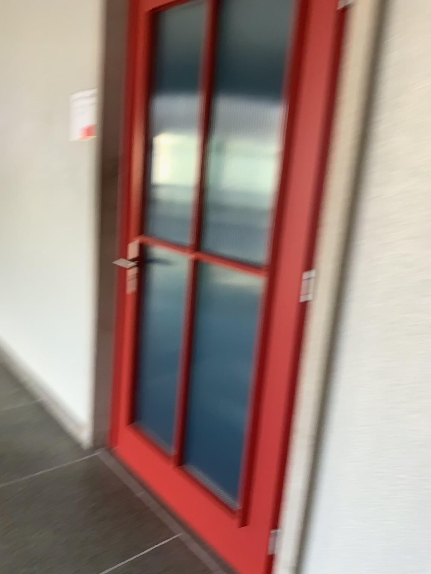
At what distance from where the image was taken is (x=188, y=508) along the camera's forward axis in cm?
197

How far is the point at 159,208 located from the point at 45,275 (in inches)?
38.1

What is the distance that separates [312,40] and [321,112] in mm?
194

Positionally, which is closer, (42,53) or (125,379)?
(125,379)

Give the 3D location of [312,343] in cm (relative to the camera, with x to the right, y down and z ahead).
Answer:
(25, 15, 128)

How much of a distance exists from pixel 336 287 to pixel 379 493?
0.53 meters

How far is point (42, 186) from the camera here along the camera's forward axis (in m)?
2.74

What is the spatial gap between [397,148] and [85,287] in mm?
1728

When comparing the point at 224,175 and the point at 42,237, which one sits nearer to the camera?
the point at 224,175

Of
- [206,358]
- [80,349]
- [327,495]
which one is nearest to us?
[327,495]

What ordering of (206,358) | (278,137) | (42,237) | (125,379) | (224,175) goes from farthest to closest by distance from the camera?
(42,237) → (125,379) → (206,358) → (224,175) → (278,137)

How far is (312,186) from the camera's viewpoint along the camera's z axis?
136 centimetres

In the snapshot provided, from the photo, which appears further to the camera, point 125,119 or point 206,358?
point 125,119

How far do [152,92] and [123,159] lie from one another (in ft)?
1.01

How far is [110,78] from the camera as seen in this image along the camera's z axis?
2.06 meters

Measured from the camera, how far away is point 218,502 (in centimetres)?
180

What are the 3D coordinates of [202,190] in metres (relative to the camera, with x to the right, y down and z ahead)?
(-0.05, -0.34, 1.72)

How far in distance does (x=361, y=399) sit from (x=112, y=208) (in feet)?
4.59

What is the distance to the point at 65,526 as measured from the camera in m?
1.87

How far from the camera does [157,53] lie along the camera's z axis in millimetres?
1978

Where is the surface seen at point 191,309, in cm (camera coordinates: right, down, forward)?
(-10, 9, 182)

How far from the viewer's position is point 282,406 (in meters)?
1.52

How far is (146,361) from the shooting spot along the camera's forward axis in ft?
8.00
